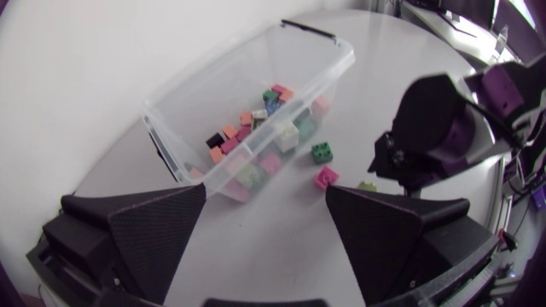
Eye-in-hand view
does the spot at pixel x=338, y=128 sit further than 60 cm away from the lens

no

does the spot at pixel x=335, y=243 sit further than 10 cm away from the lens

yes

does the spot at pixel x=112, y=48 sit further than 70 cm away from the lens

no

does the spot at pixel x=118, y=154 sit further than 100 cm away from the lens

no

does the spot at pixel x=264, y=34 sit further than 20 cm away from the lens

yes

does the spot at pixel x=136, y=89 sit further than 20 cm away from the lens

yes

